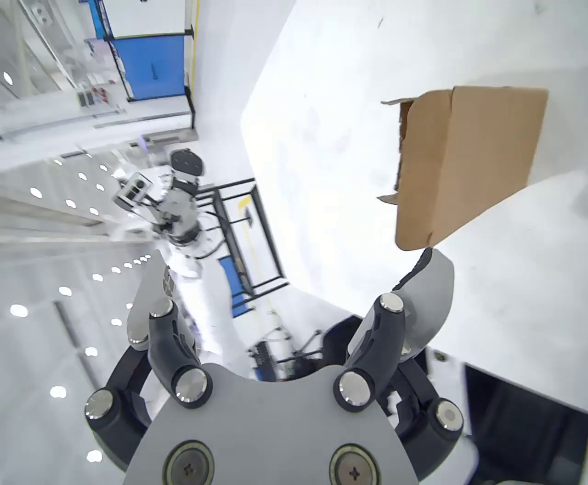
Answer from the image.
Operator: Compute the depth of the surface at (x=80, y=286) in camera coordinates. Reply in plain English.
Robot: Its depth is about 3.71 m.
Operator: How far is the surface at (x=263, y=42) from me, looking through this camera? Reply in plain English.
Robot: Roughly 1.59 m.
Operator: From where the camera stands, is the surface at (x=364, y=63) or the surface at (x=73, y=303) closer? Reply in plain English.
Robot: That's the surface at (x=364, y=63).
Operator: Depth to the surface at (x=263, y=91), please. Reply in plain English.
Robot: 0.55 m or so.
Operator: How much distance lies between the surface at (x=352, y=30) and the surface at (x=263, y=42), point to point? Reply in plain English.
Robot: Estimated: 1.79 m.
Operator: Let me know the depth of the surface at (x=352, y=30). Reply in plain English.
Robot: I'd estimate 0.28 m.
